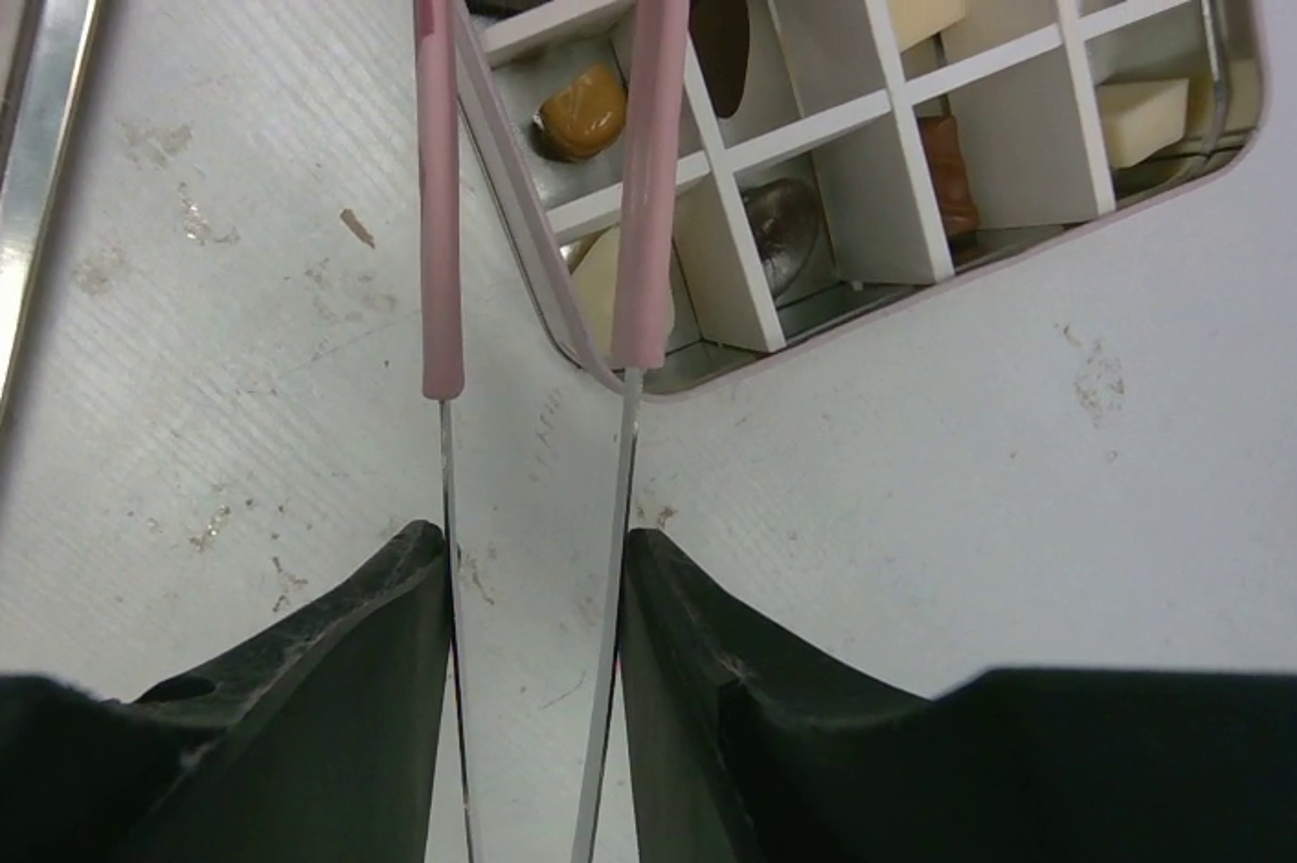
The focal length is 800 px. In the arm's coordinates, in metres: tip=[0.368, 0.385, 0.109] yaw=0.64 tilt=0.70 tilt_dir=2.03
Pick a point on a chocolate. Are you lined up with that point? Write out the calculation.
Chocolate: pixel (579, 120)
Where the gripper would land if lowered straight down: (490, 443)
Error right in the image ≈ 0.022 m
Error up in the image ≈ 0.088 m
Image right, in the arm's axes = (cos(yaw), sin(yaw)) = (cos(0.64), sin(0.64)) = (0.802, 0.597)
Image up, in the arm's axes = (-sin(yaw), cos(yaw)) = (-0.597, 0.802)
Move = error right · image right + error up · image up = 0.022 · (0.802, 0.597) + 0.088 · (-0.597, 0.802) = (-0.035, 0.084) m
Goal = tip + move = (0.368, 0.385) + (-0.035, 0.084) = (0.333, 0.469) m
Length of the move = √((-0.035)² + 0.084²) = 0.091 m
Lined up (within 0.02 m)? 0.091 ≥ 0.02, so no
